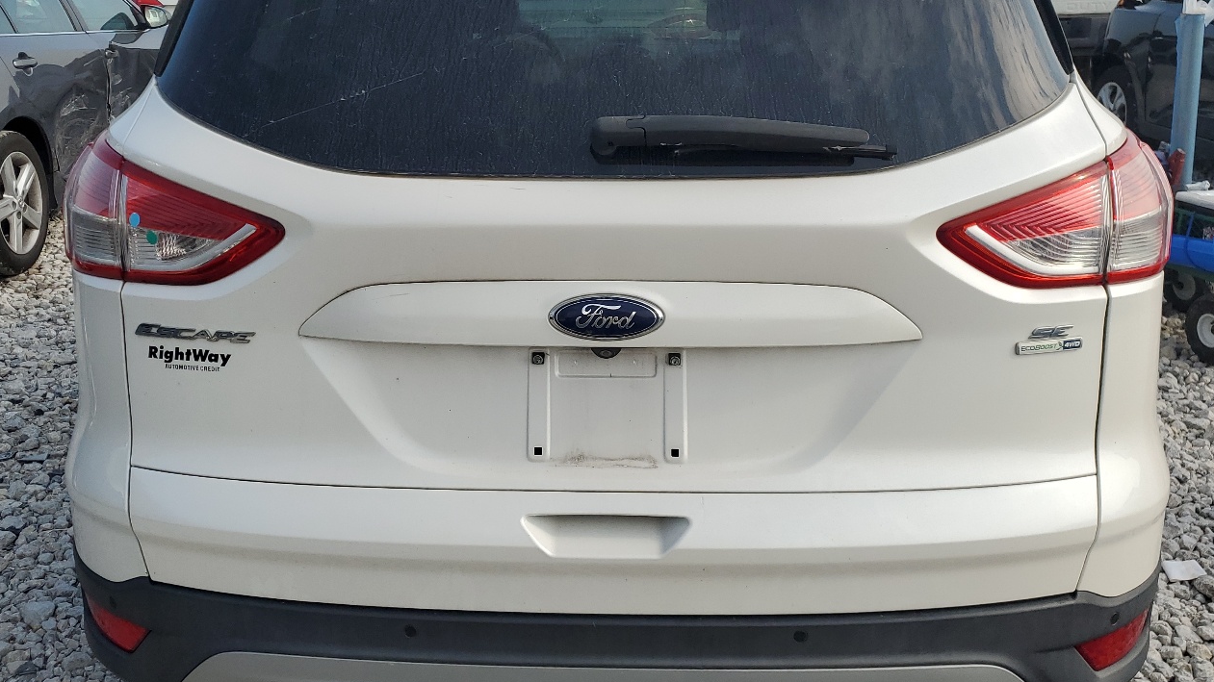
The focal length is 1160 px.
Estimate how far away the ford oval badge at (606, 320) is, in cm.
147.6
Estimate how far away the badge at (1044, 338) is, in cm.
154.8
